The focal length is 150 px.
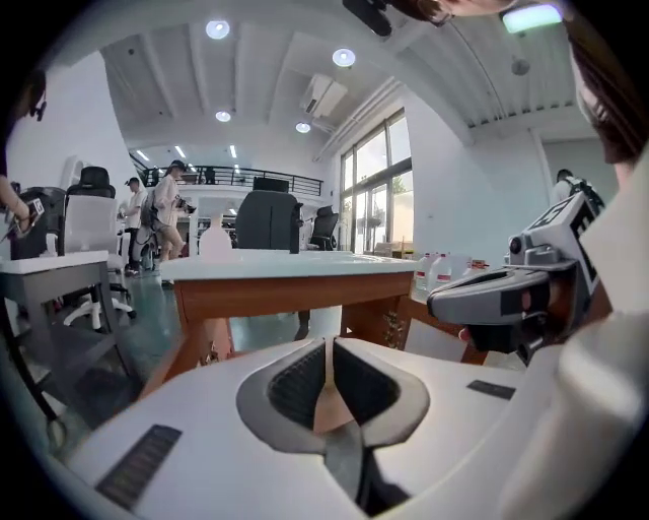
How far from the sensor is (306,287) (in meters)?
0.291

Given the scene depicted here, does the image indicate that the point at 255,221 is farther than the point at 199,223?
No

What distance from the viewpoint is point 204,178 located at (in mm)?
4835

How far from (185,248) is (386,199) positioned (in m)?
7.304

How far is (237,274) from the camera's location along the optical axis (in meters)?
0.222

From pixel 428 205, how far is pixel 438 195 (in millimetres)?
267

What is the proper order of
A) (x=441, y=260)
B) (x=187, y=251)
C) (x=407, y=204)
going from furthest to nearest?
(x=187, y=251) → (x=407, y=204) → (x=441, y=260)

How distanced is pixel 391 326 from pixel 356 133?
596.4 centimetres

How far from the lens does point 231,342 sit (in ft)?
1.762

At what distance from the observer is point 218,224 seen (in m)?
0.318

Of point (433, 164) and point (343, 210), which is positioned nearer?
point (433, 164)

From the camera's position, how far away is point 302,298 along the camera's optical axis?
0.952ft

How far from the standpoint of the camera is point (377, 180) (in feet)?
13.111

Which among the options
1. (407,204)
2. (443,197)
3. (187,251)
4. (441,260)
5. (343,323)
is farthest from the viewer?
(187,251)

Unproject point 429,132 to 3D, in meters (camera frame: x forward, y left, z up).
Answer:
(2.149, -2.029, 2.545)

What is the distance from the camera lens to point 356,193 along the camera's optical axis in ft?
16.221

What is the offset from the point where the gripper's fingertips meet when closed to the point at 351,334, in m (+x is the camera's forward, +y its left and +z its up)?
(0.608, -0.116, -0.311)

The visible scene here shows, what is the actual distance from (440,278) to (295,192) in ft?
19.512

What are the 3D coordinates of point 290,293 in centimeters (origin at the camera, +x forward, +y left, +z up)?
(27.8, 6.7, -5.9)

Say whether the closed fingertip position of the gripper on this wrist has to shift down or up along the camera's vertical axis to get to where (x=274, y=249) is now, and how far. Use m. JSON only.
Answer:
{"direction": "up", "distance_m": 0.130}

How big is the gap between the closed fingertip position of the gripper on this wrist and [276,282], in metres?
0.182

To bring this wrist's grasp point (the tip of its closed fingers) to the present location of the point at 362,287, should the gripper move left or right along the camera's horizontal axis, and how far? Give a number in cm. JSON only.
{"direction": "right", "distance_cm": 7.7}

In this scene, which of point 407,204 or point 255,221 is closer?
point 255,221

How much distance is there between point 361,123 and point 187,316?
19.773 ft

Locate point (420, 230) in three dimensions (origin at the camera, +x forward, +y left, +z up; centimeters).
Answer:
(266.5, -180.9, 60.8)

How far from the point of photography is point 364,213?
4.662 m

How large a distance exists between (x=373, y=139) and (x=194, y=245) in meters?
7.127
